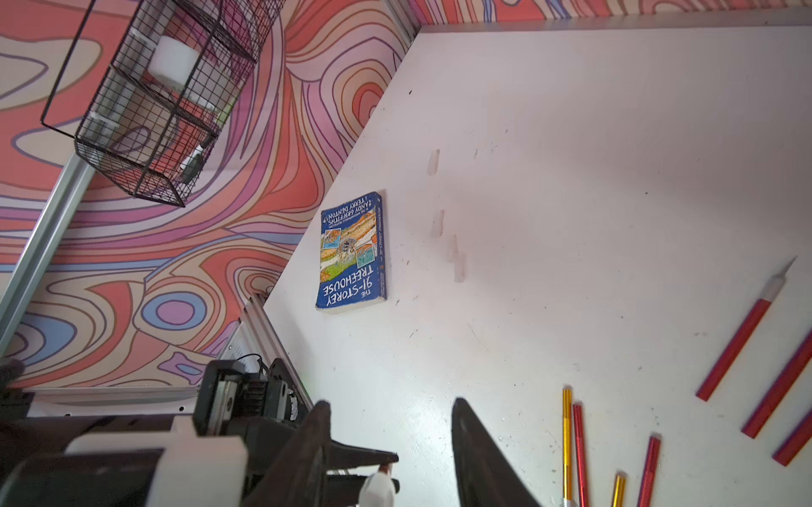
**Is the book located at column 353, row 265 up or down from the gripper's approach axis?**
down

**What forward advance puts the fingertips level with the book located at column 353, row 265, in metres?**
0.389 m

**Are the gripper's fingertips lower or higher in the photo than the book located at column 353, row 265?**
lower

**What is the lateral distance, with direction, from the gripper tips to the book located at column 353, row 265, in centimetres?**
left: 7.4 cm

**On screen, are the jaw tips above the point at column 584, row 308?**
no

